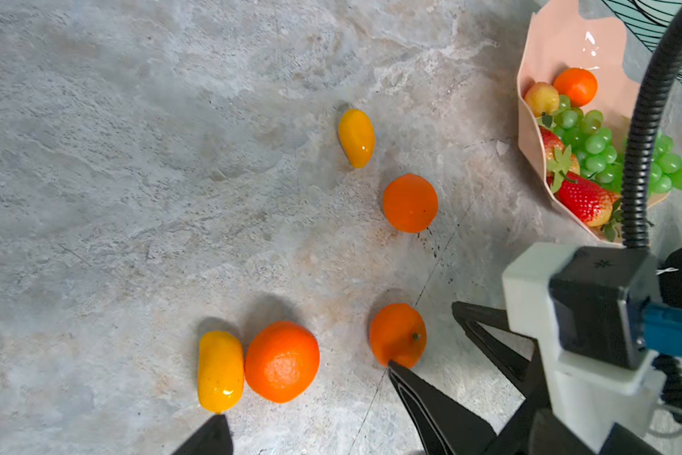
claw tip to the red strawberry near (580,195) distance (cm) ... 31
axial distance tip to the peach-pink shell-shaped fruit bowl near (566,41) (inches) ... 15
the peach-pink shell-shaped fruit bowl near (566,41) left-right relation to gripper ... right
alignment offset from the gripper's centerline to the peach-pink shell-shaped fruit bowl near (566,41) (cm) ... right by 20; up by 7
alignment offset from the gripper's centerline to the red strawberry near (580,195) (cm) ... right by 18; down by 4
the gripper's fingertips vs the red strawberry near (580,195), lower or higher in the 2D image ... lower
